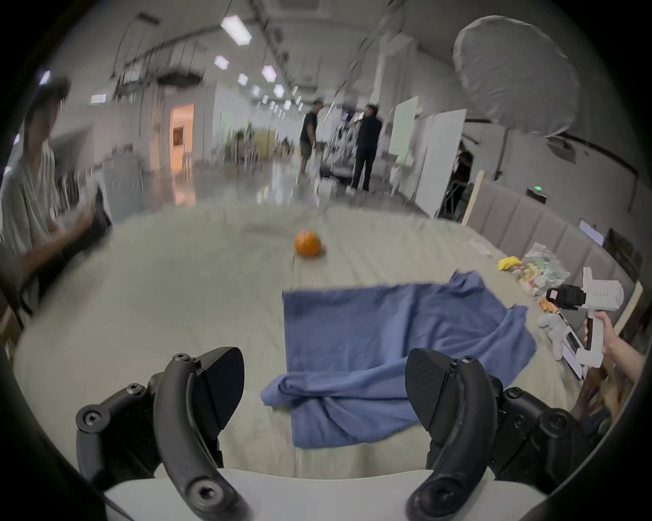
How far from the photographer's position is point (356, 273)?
0.469 meters

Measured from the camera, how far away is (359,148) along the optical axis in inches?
122.26

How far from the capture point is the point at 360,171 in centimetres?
336.1

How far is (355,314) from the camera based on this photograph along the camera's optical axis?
1.156ft

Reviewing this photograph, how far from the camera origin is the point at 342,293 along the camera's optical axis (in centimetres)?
38.5

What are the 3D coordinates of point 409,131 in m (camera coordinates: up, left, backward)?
(2.573, -1.640, -3.022)

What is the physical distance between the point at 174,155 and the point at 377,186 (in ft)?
22.098

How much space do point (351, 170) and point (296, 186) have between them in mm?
1235

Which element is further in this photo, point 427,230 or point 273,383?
point 427,230

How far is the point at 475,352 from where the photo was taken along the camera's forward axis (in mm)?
289

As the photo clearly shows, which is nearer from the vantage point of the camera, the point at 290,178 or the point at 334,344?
the point at 334,344

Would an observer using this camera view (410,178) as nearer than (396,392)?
No

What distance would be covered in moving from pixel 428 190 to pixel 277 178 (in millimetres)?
3061

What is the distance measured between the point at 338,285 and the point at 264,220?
1.337 feet

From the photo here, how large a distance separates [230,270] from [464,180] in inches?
168.90

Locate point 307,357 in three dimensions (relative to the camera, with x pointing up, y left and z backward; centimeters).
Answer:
(-14.6, 2.9, -27.2)

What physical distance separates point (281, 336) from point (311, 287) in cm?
13.7

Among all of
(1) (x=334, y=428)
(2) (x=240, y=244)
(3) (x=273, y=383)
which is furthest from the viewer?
(2) (x=240, y=244)

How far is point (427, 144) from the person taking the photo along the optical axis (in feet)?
9.010

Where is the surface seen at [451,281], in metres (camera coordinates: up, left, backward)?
(-0.053, -0.338, -0.453)

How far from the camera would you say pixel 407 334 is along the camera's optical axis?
12.41 inches

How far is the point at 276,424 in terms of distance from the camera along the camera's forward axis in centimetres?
18.3

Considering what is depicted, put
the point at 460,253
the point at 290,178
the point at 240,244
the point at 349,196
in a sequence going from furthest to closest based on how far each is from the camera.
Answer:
1. the point at 290,178
2. the point at 349,196
3. the point at 460,253
4. the point at 240,244
